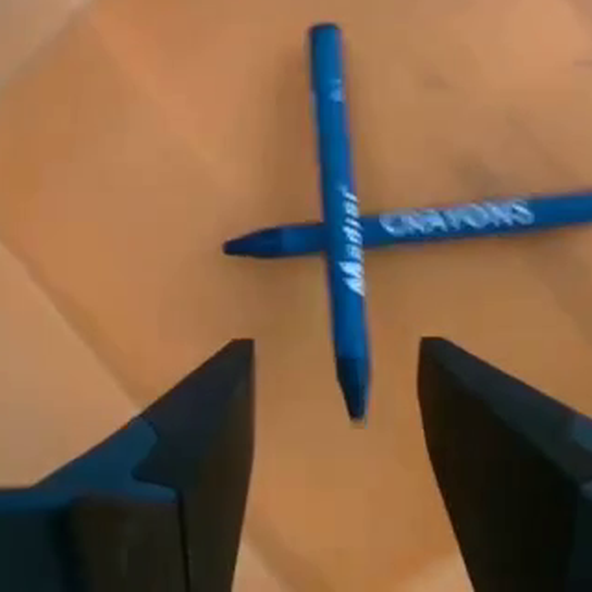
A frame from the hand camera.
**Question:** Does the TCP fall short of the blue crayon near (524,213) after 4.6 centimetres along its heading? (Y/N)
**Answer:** N

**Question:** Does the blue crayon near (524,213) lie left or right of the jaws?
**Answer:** right

